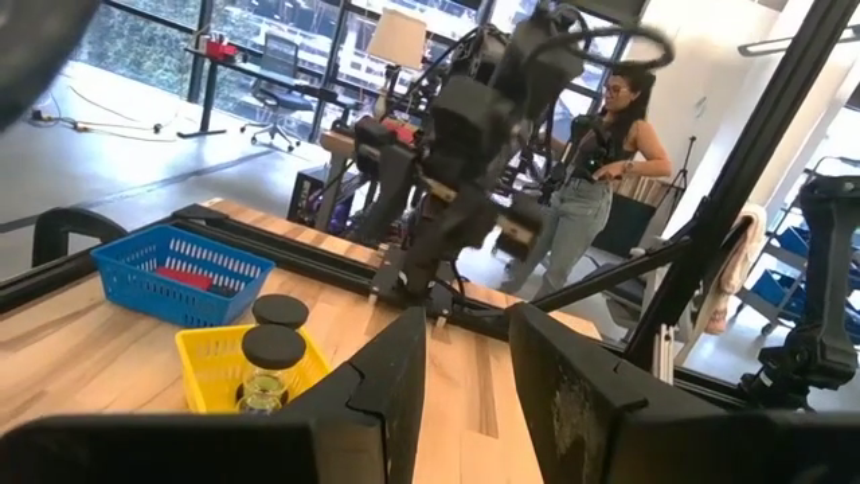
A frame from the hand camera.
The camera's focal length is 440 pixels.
Could you tell me the width of the black round cap at <273, 343> (centimeters)? Roughly is fine.
about 4 cm

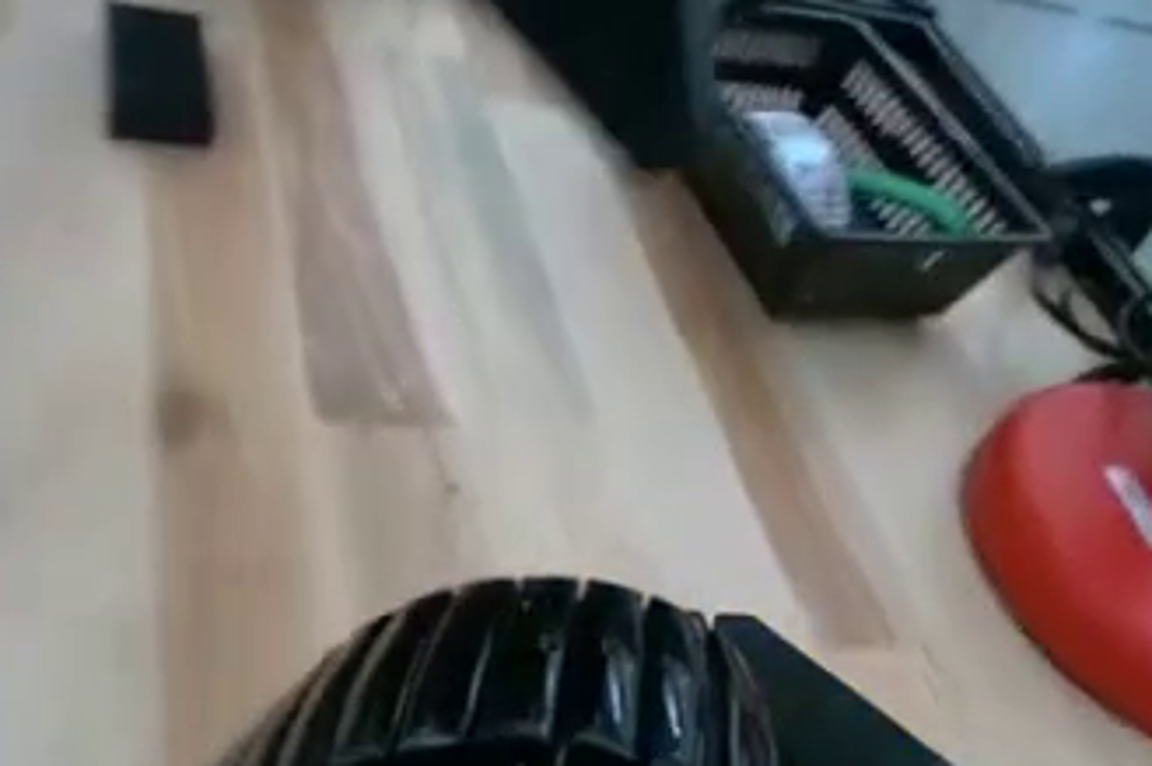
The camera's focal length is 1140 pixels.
Could you tell me the width of the small black block (centimeters)? Roughly is fine.
about 3 cm

